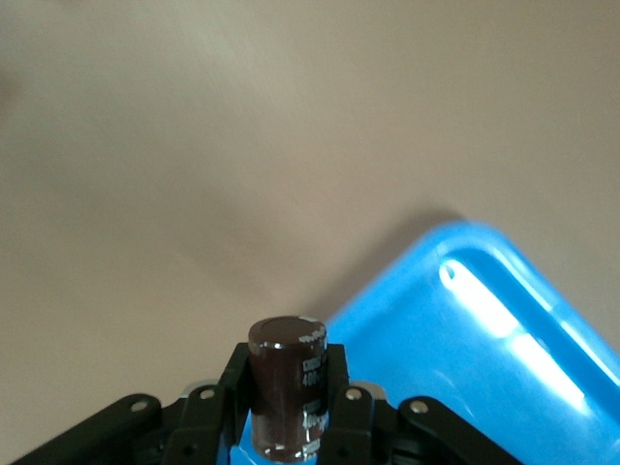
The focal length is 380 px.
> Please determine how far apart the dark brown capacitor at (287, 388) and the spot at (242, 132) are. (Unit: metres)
Roughly 0.190 meters.
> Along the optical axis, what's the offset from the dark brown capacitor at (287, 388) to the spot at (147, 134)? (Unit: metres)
The spot at (147, 134) is farther by 0.143 meters.
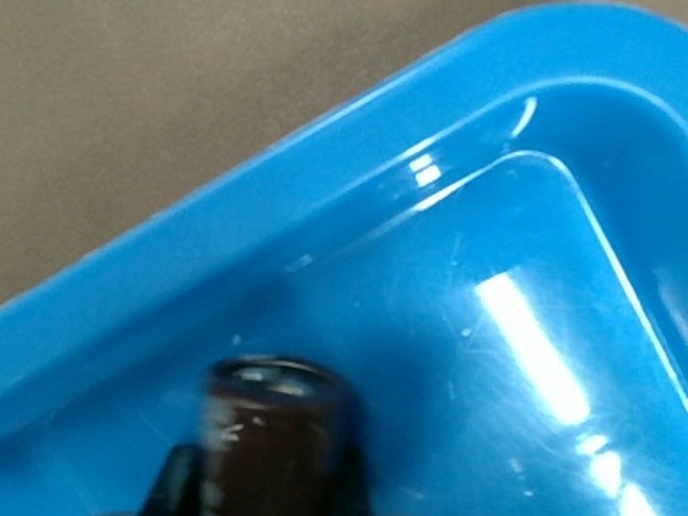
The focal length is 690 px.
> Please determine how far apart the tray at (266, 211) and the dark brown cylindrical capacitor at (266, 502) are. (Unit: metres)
Roughly 0.053 meters.
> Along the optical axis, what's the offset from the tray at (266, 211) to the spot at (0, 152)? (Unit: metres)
The spot at (0, 152) is farther by 0.030 meters.
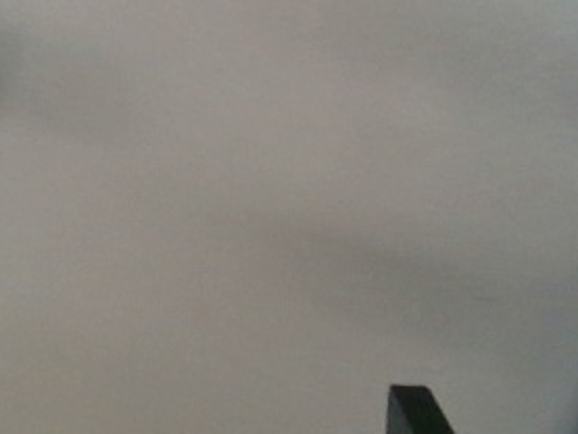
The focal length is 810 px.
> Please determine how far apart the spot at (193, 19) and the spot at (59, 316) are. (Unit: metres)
Roughly 0.142 meters.
